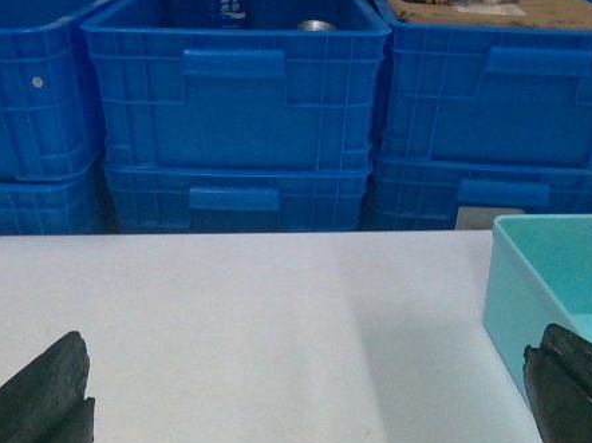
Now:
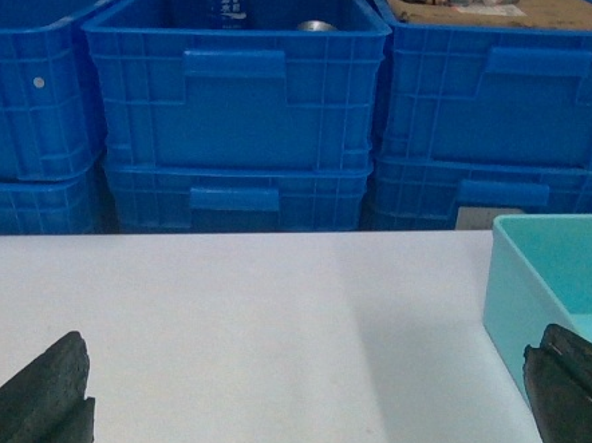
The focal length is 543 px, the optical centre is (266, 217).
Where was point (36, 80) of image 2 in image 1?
[35, 80]
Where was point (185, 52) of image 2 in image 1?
[184, 52]
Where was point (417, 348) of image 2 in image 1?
[417, 349]
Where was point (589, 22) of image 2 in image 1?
[590, 21]
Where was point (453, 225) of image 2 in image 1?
[453, 225]
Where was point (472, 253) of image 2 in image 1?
[472, 253]
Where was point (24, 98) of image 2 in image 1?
[23, 98]
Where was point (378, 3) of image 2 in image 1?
[377, 2]
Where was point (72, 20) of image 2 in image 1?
[71, 20]
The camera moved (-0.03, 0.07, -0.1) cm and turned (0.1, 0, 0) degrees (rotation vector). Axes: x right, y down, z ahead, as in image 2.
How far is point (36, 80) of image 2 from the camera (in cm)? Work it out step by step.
In image 1: (35, 80)
Lens distortion: small
Without the rotation = (35, 80) rotated by (-0.1, 0, 0) degrees = (35, 81)
Shift in x = 35 − 36 = -1 px, too small to triangulate
Estimated depth ≈ 52.4 cm
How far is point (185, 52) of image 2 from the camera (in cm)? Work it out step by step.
In image 1: (184, 52)
Lens distortion: small
Without the rotation = (184, 52) rotated by (-0.1, 0, 0) degrees = (184, 53)
Shift in x = 184 − 185 = -1 px, too small to triangulate
Estimated depth ≈ 53.6 cm
